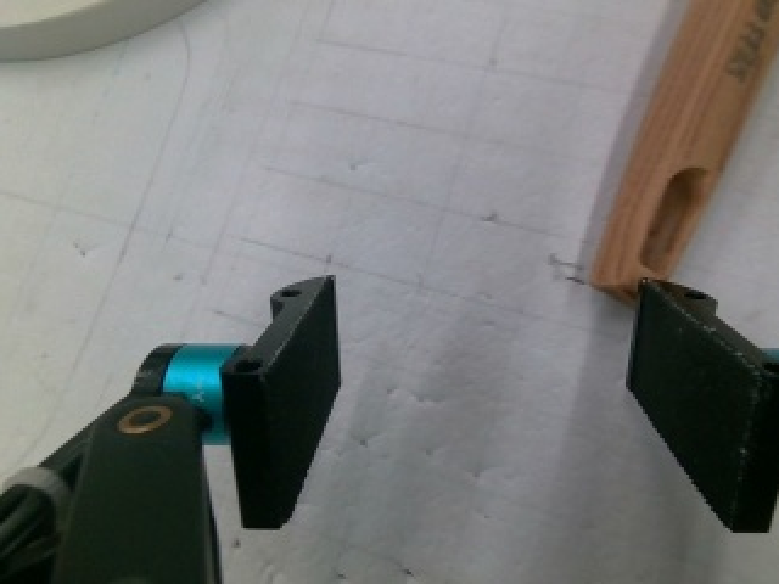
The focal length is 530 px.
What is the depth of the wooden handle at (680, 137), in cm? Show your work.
Actual size ≈ 1.8 cm
Opposite edges: (644, 121), (726, 157)
Size in the image = √((726 − 644)² + (157 − 121)²) = 90 px
Distance from the camera = focal length × actual size ÷ size in the image = 530 × 1.8 ÷ 90 = 10.6 cm
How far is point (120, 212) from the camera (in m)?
0.139
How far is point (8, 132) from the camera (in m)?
0.151
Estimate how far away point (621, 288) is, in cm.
10.6
